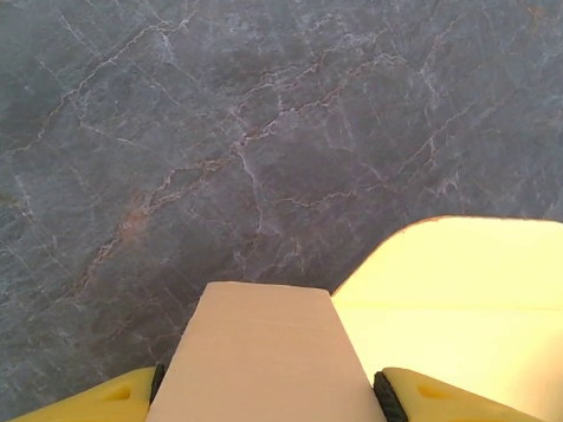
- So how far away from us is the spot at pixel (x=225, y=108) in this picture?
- Approximately 22.1 cm
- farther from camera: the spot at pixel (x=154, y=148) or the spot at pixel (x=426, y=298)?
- The spot at pixel (x=154, y=148)
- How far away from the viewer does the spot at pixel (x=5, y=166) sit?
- Approximately 16.9 cm
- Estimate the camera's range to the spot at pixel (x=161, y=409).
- Approximately 7.1 cm
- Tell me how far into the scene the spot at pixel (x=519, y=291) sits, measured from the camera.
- Approximately 16.4 cm
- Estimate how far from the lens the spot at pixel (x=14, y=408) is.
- Approximately 16.6 cm
